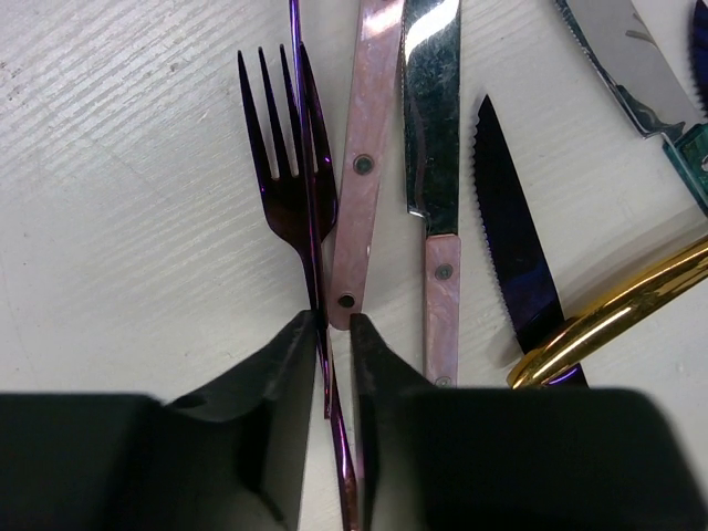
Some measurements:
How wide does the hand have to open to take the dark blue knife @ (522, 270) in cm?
Approximately 1.6cm.

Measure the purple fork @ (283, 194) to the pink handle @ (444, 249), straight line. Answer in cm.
Approximately 5.5cm.

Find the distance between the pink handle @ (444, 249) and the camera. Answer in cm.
Approximately 14.3cm.

